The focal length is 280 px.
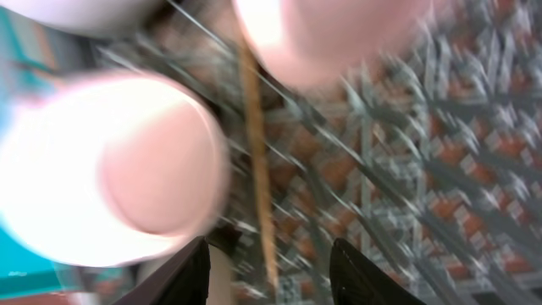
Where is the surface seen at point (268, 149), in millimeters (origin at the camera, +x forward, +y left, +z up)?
(243, 0, 2)

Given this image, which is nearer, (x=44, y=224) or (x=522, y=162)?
(x=44, y=224)

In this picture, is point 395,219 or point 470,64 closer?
point 470,64

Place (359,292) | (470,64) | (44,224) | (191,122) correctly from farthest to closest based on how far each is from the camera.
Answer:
(470,64)
(191,122)
(44,224)
(359,292)

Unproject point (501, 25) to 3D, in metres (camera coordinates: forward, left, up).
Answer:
(0.215, -0.184, 0.099)

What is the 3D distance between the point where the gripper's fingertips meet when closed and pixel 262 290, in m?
0.22

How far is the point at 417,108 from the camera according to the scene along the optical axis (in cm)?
23.2

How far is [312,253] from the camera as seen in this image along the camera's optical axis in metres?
0.28

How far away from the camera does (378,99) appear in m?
0.23

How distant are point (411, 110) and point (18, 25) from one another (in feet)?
0.88

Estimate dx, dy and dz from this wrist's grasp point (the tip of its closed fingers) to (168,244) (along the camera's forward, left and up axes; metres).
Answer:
(0.050, 0.052, -0.014)

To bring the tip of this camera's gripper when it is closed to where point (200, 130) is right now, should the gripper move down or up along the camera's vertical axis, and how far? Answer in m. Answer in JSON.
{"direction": "up", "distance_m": 0.048}

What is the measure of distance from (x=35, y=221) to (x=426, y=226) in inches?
11.75

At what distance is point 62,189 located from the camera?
122mm

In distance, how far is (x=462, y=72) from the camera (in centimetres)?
22.4

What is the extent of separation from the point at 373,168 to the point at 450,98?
0.09 metres

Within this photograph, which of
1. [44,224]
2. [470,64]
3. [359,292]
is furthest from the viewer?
[470,64]

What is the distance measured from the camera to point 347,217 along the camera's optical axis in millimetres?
263

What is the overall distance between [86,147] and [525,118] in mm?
323

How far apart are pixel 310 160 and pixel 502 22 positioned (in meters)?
0.19

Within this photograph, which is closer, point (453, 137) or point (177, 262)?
point (177, 262)

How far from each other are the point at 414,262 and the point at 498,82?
0.18 m

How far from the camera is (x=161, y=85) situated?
0.15m

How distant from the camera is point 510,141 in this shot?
9.47 inches

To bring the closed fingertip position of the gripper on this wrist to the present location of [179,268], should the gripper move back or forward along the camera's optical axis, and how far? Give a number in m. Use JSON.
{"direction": "back", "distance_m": 0.025}

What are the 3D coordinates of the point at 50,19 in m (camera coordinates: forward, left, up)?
(0.135, 0.108, 0.066)

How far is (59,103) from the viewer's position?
133mm
